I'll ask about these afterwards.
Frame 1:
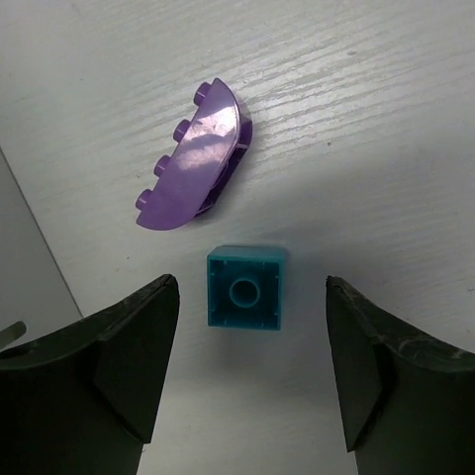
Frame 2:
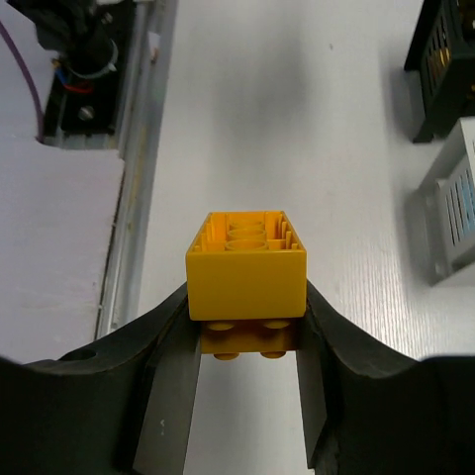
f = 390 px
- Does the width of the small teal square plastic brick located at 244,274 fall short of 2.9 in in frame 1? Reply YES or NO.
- YES
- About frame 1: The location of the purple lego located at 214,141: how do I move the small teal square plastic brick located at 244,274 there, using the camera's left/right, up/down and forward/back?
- 0.4 in left, then 2.0 in up, then 0.8 in back
